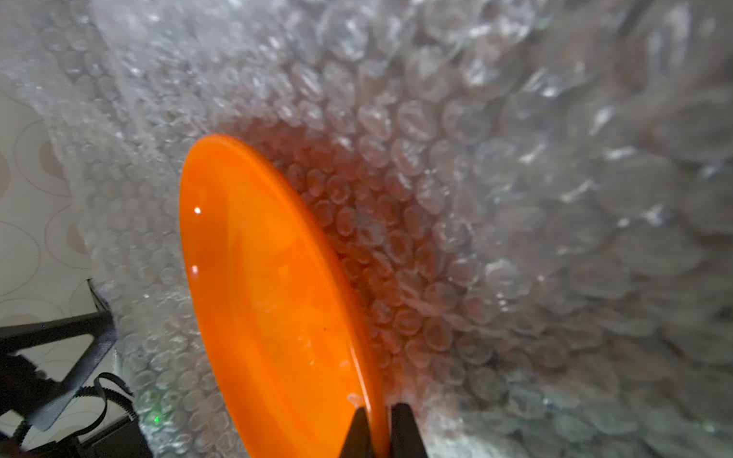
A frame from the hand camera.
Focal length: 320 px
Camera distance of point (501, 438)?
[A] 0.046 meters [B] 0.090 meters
B
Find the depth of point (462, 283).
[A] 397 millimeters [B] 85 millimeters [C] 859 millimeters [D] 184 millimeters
B
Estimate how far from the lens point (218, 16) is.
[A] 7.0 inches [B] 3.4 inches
B
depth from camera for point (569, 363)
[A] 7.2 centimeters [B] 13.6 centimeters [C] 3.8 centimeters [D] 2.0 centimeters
A
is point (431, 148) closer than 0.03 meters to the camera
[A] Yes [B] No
B
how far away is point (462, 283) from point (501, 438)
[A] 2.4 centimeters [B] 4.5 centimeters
B
